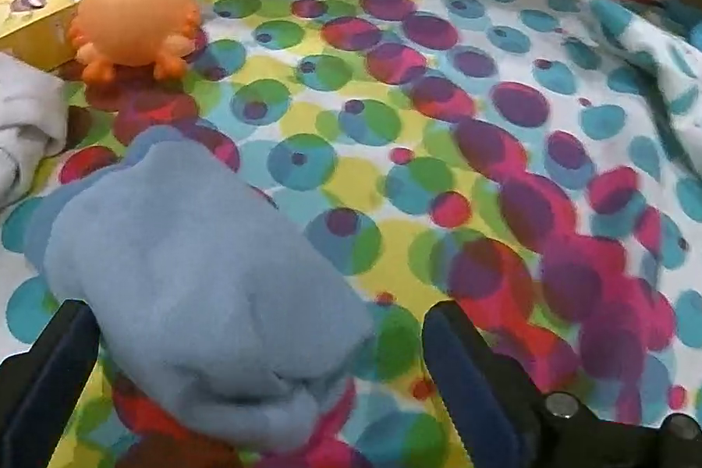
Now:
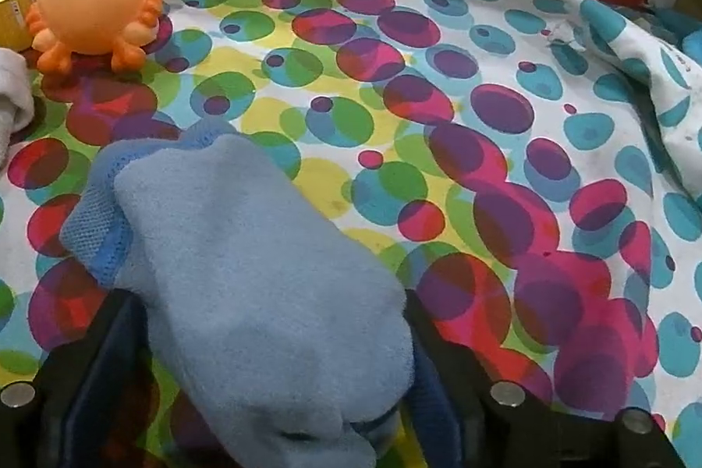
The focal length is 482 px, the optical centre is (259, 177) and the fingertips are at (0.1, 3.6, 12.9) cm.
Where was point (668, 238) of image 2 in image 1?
[681, 221]
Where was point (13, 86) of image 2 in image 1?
[40, 115]
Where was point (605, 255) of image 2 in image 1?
[621, 237]
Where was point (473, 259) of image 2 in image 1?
[499, 243]
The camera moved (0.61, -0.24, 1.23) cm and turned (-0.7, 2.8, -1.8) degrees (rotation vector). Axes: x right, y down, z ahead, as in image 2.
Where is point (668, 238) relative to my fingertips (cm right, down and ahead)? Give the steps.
Same point in image 1: (681, 221)
Lens distortion: too large to triangulate
Depth ≈ 13.3 cm
Right of the camera ≈ 15.6 cm
Down from the camera ≈ 2.3 cm
Offset = (right, down, depth) - fingertips = (15.6, 2.3, 13.3) - (0.1, 3.6, 12.9) = (15.5, -1.3, 0.4) cm
Between the fingers? no
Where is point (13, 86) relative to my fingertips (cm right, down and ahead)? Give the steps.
Same point in image 1: (40, 115)
Lens distortion: too large to triangulate
Depth ≈ 15.4 cm
Right of the camera ≈ -8.8 cm
Down from the camera ≈ -3.3 cm
Offset = (right, down, depth) - fingertips = (-8.8, -3.3, 15.4) - (0.1, 3.6, 12.9) = (-8.9, -6.9, 2.5) cm
Between the fingers? no
